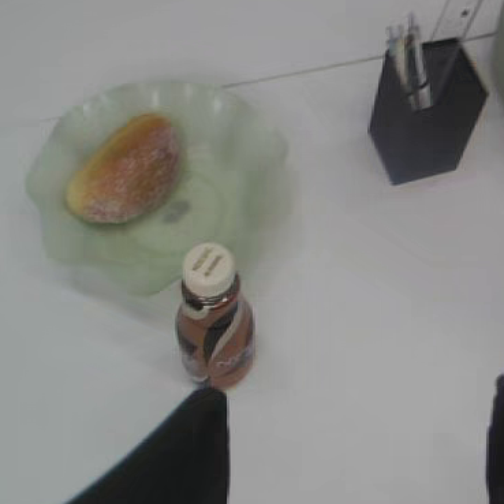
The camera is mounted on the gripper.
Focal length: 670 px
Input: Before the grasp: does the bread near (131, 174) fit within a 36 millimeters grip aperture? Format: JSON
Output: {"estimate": false}
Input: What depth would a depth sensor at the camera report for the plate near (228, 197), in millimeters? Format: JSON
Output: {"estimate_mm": 633}
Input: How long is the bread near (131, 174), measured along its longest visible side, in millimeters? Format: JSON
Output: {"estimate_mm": 109}
